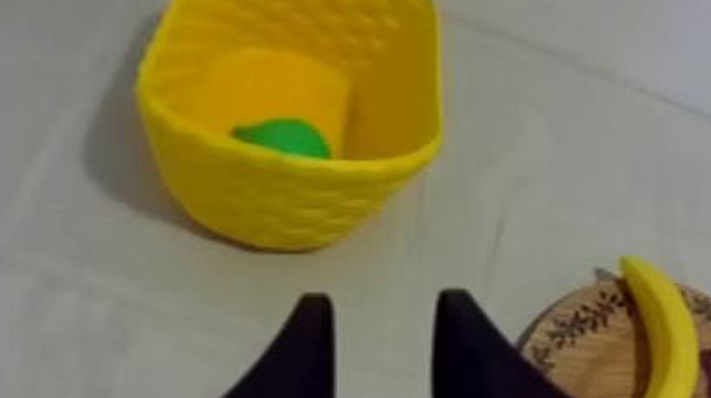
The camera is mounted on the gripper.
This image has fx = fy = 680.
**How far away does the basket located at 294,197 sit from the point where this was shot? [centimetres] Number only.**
40.1

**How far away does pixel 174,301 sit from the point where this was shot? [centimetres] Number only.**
43.2

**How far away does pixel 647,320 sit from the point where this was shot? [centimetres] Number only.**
48.9

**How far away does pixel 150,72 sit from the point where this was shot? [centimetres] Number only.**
39.0

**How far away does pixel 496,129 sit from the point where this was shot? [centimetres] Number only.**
60.7

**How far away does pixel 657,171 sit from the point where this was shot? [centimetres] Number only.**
63.0

